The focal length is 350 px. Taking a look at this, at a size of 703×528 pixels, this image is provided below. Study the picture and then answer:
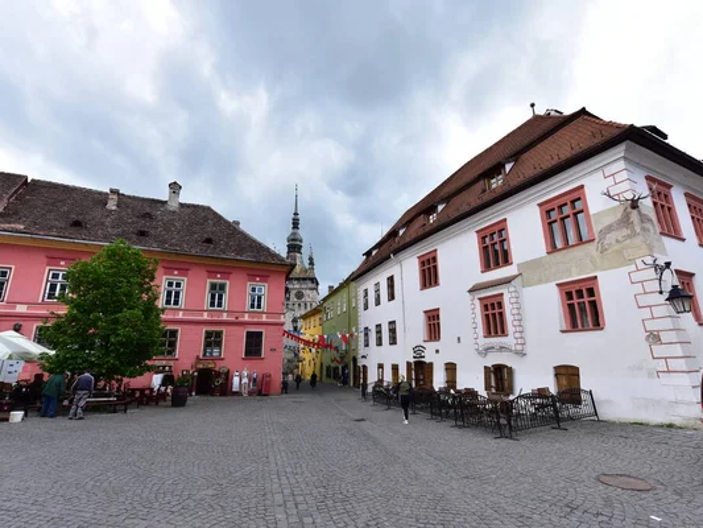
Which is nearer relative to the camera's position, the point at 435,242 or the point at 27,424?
the point at 27,424

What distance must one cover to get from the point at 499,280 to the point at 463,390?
205 inches

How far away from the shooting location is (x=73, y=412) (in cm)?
1259

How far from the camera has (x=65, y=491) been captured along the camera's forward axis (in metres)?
5.40

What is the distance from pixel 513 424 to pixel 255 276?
1944 centimetres

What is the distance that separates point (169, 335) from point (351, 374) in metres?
16.4

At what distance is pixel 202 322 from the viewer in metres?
23.4

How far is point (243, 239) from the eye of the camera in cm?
2742

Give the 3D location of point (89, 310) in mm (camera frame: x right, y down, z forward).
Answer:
(-11545, 2066, 15127)

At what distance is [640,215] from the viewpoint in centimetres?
1144

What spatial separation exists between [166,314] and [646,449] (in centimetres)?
2365

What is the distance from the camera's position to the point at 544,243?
1406 cm

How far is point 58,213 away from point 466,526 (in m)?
29.1

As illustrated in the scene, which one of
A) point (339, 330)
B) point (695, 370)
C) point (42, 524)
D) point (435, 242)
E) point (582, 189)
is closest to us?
point (42, 524)

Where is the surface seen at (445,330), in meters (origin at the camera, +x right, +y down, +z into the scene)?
(4.82, 3.46, 18.35)

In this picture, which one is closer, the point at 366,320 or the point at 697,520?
the point at 697,520

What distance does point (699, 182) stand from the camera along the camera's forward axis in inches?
566

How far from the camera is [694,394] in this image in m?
9.74

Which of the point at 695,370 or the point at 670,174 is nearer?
the point at 695,370

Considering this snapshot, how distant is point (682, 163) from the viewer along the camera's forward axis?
13.2 m

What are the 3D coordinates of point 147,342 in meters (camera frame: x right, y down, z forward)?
(-9.20, 3.53, 15.54)

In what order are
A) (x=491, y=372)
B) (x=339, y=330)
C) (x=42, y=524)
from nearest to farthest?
(x=42, y=524)
(x=491, y=372)
(x=339, y=330)

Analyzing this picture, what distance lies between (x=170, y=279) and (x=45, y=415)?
1162cm
